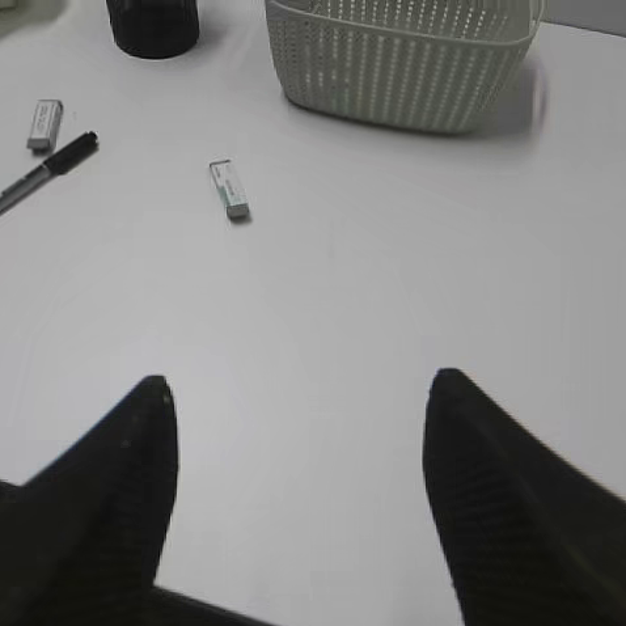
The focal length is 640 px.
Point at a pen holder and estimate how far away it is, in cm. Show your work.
Location: (153, 29)
Endpoints: (113, 29), (198, 29)
Apparent size = 198 - 113 = 85 px
Real size: about 7.3 cm
Depth = focal length * real size / apparent size = 640 * 7.3 / 85 = 55.0 cm
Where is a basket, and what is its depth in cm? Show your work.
Location: (406, 64)
Endpoints: (275, 66), (517, 66)
Apparent size = 517 - 275 = 242 px
Real size: about 18.4 cm
Depth = focal length * real size / apparent size = 640 * 18.4 / 242 = 48.7 cm
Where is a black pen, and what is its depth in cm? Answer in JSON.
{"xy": [71, 156], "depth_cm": 47.9}
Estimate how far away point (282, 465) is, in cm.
35.4
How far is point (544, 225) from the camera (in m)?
0.47
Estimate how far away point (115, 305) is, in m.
0.41
